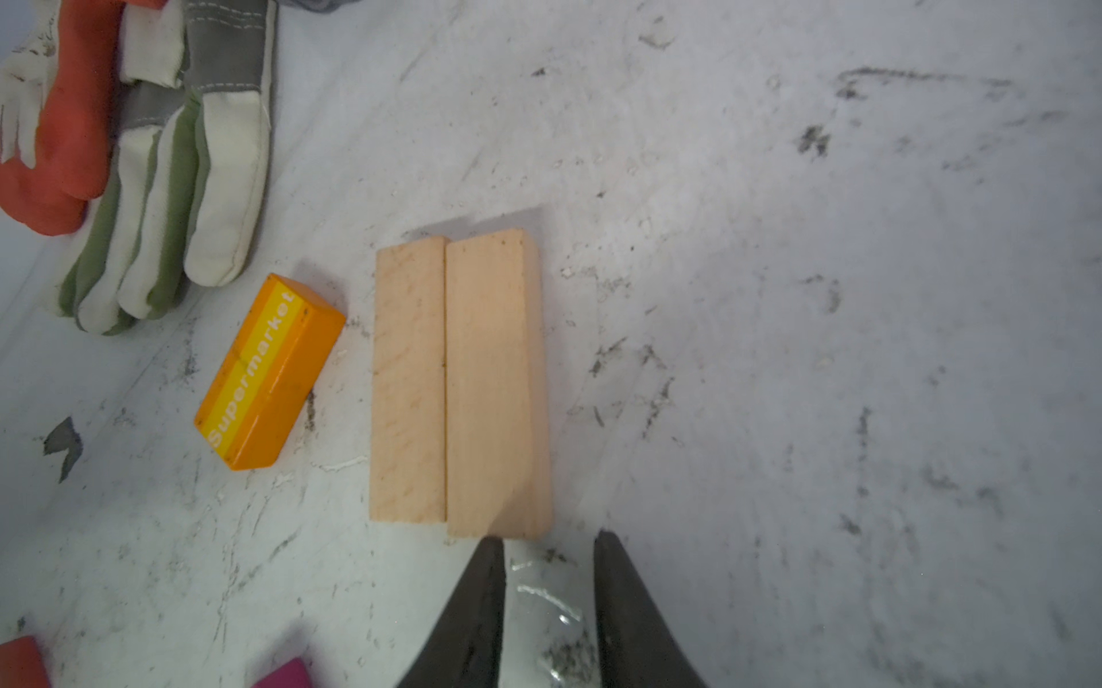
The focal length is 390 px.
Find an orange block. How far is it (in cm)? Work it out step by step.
Position in the image: (293, 325)
Endpoints: (227, 356), (306, 396)
Apparent size = √((306 - 227)² + (396 - 356)²) = 89 px
True size ≈ 3.0 cm
Depth = focal length · true size / apparent size = 390 · 3.0 / 89 = 13.1 cm
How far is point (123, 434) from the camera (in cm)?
17.1
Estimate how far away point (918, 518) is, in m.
0.08
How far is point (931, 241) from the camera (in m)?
0.09
